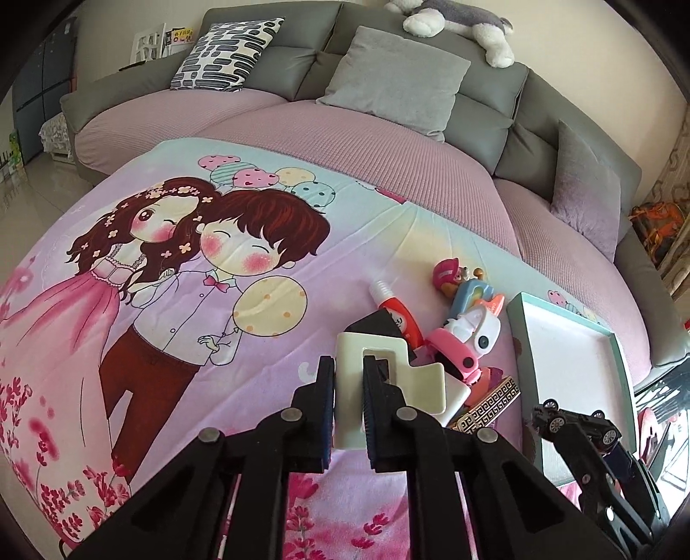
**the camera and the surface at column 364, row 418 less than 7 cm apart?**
no

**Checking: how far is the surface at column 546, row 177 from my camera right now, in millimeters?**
Estimated at 665 mm.

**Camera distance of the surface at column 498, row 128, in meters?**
Roughly 0.689 m.

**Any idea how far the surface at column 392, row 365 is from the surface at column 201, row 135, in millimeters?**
I'd say 607 mm.

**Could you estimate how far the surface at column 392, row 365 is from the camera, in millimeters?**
116 mm or so.

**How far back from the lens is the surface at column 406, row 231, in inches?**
12.9 in from the camera.

